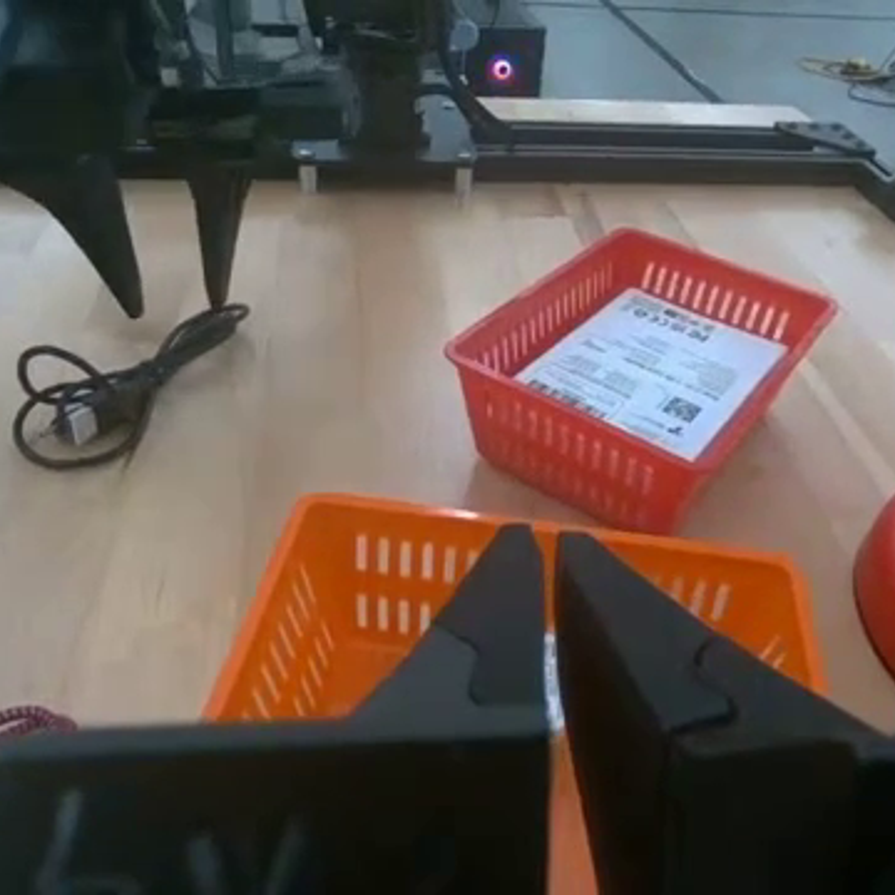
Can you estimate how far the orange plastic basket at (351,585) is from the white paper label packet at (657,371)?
The real-world distance between the white paper label packet at (657,371) and the orange plastic basket at (351,585) is approximately 6.7 in.

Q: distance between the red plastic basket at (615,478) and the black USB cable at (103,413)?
The vector from the red plastic basket at (615,478) to the black USB cable at (103,413) has a length of 8.6 in.

